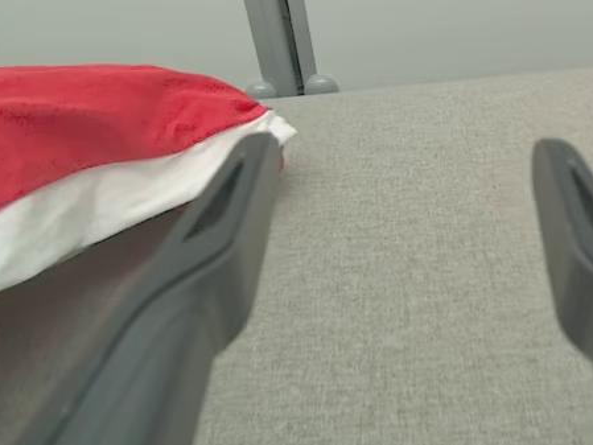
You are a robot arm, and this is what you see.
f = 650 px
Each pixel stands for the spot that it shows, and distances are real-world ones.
How far would I have to move to get from the spot at (x=250, y=201) to the spot at (x=174, y=432) in a straight line?
About 3.2 centimetres apart.
Depth comparison between the spot at (x=174, y=432) and the spot at (x=161, y=83): which is farther?
The spot at (x=161, y=83) is further away.
Which is further into the scene, the spot at (x=250, y=201) or the spot at (x=560, y=436)?
Farther: the spot at (x=560, y=436)
Any idea how far the spot at (x=375, y=293) is from the spot at (x=304, y=394)?
My estimate is 5.2 centimetres.
